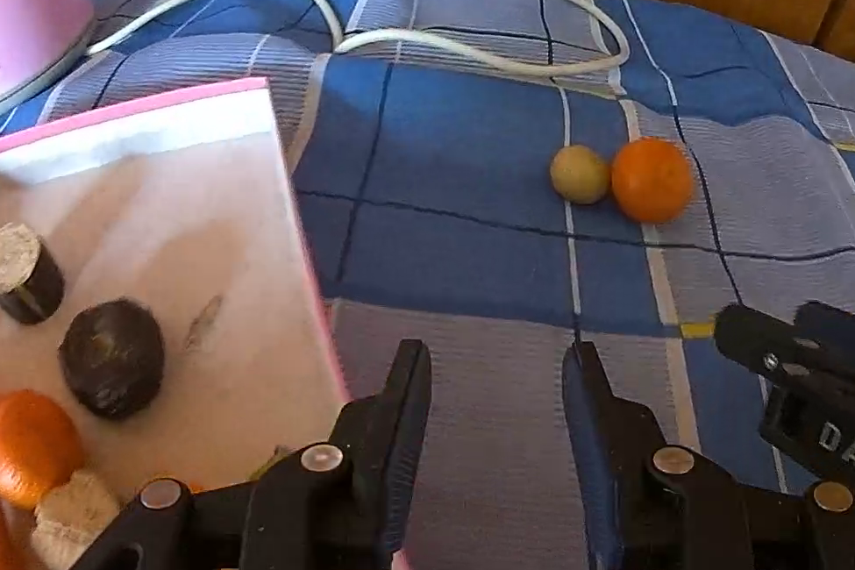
If a hook dragged the round orange tangerine at <652, 180> horizontally until it lined up with the picture's centre, would it move right or left? Left.
Where would the round orange tangerine at <652, 180> land, top or bottom, once the image is given a quarter-turn clockwise? Bottom.
